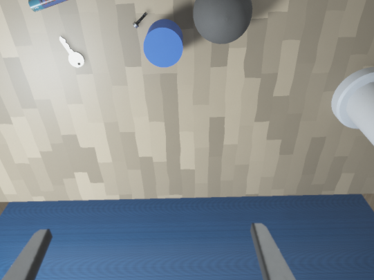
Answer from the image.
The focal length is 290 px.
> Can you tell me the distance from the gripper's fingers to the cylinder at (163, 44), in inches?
About 11.1 in
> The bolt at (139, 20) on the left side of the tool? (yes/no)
Yes
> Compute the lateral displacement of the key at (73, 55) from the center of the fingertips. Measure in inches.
Left 5.0 in
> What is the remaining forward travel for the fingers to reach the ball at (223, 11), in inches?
About 10.1 in
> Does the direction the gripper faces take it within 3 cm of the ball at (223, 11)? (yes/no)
No
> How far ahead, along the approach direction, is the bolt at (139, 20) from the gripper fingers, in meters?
About 0.321 m
